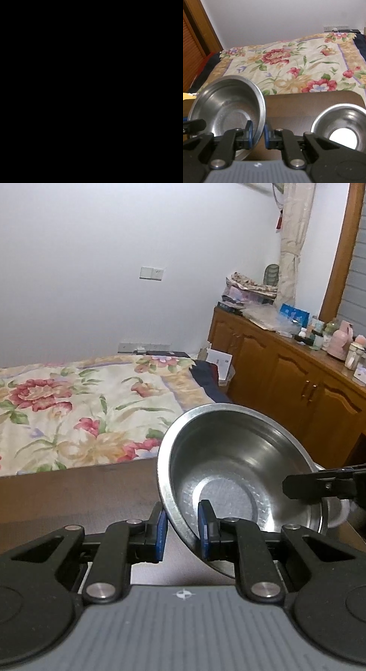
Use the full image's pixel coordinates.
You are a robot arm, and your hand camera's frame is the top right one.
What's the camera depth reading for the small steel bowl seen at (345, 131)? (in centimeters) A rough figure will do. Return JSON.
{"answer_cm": 24}

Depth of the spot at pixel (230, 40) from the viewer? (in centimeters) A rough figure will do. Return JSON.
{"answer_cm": 216}

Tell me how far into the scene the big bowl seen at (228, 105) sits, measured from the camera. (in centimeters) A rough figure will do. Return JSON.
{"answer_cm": 19}

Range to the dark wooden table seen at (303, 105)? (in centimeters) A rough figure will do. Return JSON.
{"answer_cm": 32}

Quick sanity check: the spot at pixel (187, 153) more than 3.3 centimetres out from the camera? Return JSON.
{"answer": true}

